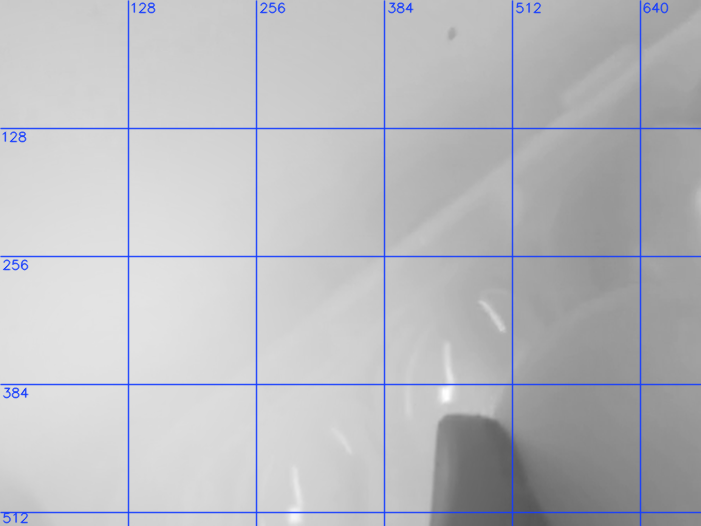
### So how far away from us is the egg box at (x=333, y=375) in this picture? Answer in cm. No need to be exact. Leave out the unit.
24

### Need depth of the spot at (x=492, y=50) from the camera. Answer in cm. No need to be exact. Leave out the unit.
25

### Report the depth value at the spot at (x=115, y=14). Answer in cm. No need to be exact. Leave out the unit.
28

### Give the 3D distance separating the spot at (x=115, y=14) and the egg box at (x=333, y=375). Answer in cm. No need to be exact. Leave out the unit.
13

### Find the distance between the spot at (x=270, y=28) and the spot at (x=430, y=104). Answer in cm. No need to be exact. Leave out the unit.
5

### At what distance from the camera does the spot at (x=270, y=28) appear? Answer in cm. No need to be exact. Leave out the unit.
27

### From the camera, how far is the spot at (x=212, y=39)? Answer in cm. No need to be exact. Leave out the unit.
27

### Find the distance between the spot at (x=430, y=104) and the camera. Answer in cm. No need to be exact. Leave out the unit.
25

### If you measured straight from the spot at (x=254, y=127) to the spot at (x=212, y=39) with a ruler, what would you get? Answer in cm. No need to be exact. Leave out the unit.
3

